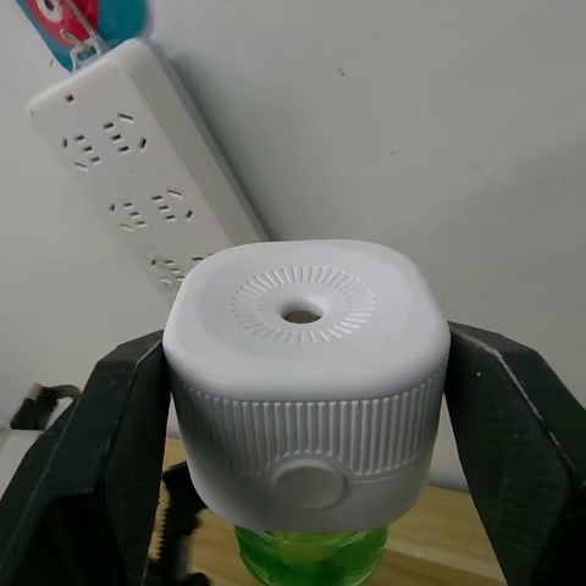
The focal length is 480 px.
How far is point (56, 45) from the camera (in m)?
0.24
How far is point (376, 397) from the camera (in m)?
0.08
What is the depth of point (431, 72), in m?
0.18
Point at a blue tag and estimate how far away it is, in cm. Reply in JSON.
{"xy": [84, 23], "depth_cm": 22.8}
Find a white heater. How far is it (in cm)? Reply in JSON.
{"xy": [307, 379], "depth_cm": 7.8}
